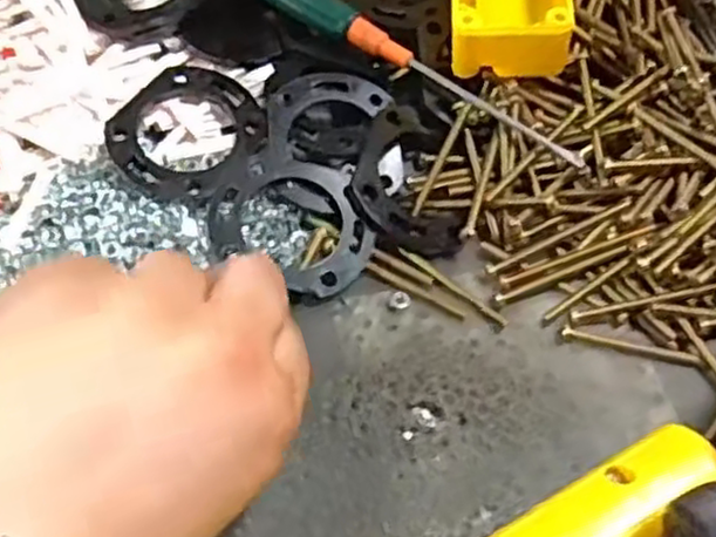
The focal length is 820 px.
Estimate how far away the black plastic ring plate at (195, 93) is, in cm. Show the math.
Endpoints: (132, 184), (238, 83)
Physical size ~ 5.5 cm
Size in pixels = sqrt((238 - 132)**2 + (184 - 83)**2) = 146 px
Distance from the camera = focal length * physical size / size in pixels = 820 * 5.5 / 146 = 30.9 cm
